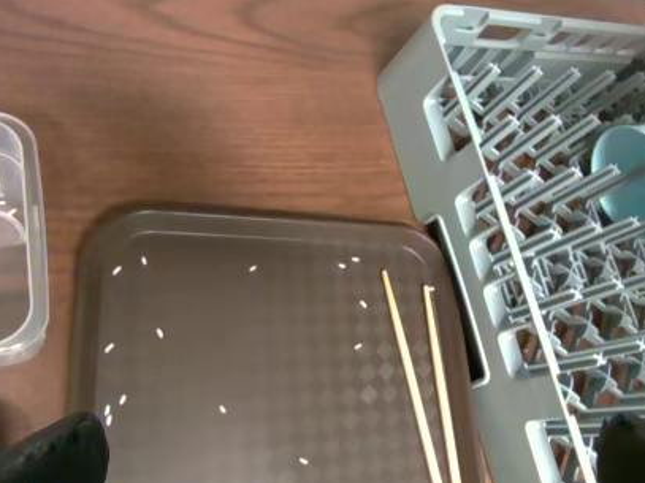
Q1. Camera-to-surface at (636, 45) range, in mm? Roughly is fine. Digits only.
A1. 579

Q2. Is the camera closer to the surface at (18, 13) than to the surface at (595, 75)? Return a boolean.
A2. True

Q3. Find the distance between the surface at (72, 319) and the surface at (251, 293). In mm, please. Roughly is fine. Digits only.
A3. 123

